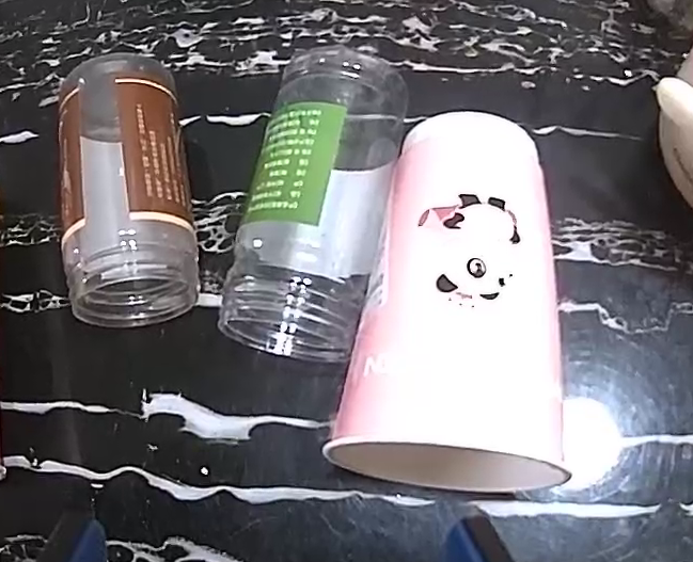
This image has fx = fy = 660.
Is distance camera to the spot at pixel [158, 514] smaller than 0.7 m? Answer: yes
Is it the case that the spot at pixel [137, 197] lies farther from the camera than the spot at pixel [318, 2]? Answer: no
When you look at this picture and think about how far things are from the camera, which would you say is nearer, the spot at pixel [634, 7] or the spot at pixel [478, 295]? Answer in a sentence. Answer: Of the spot at pixel [478, 295] and the spot at pixel [634, 7], the one nearer the lens is the spot at pixel [478, 295].
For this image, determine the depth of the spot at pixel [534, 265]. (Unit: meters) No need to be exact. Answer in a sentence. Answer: The spot at pixel [534, 265] sits 0.23 m from the camera.
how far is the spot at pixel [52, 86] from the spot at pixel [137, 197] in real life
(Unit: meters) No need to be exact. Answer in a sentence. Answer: The Euclidean distance from the spot at pixel [137, 197] to the spot at pixel [52, 86] measures 0.16 m.
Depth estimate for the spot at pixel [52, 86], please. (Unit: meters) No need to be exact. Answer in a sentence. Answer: Along the camera's viewing axis, the spot at pixel [52, 86] is 0.36 m out.
